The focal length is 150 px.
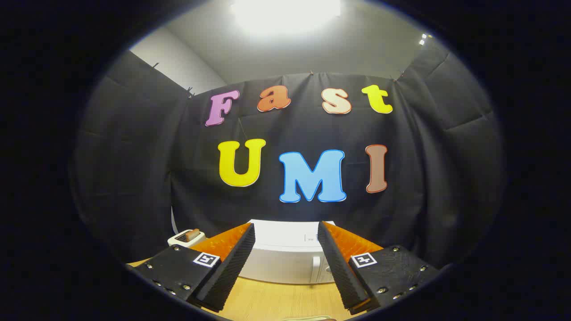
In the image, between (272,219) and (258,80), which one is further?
(258,80)

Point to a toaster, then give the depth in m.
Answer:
(182,237), 0.456 m

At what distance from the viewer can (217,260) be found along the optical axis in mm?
66

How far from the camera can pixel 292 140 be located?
76.4cm

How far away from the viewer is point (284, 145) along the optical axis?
767 millimetres

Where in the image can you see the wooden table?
[271, 301]

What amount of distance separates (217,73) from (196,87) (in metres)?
0.687

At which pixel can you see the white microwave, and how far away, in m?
(285, 256), 0.373 m

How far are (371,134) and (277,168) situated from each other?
56.4 cm

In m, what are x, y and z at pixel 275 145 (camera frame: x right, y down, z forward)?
(-0.078, -0.129, 0.777)

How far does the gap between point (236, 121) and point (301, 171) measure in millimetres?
548

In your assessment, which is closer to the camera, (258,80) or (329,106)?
(329,106)

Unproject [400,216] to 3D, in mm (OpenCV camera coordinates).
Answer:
(658, 338, 631)

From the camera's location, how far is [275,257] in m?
0.378

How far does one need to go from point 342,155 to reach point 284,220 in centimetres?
49.2

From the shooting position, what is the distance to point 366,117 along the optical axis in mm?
727

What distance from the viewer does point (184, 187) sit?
80.8 cm

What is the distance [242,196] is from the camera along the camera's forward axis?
767 millimetres

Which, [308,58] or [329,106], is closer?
[329,106]

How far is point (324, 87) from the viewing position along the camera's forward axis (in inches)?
31.70
